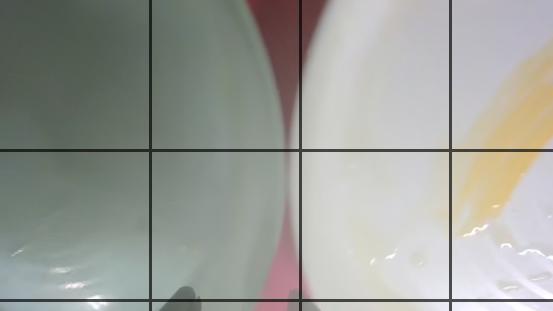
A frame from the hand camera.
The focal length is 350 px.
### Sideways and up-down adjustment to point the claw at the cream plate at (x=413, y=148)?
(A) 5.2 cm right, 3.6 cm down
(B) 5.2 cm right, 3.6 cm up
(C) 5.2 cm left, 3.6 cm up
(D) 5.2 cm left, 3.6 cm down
B

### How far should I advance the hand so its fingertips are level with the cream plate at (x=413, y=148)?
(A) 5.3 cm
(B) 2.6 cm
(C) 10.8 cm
B

